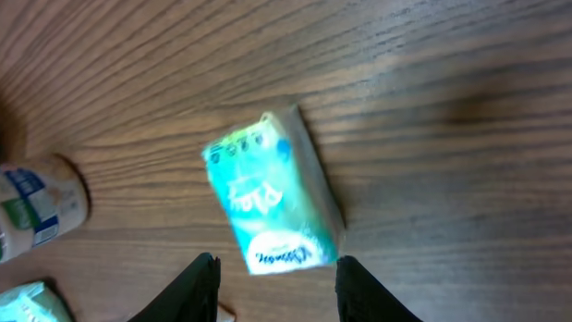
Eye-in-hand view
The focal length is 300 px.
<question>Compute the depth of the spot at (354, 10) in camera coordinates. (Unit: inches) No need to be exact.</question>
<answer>~5 inches</answer>
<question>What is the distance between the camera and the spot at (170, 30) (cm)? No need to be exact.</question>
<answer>~17 centimetres</answer>
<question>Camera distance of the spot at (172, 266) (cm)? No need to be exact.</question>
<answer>~23 centimetres</answer>
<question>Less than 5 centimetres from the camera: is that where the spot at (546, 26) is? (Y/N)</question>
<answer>N</answer>
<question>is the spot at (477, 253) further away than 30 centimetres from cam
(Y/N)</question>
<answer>N</answer>
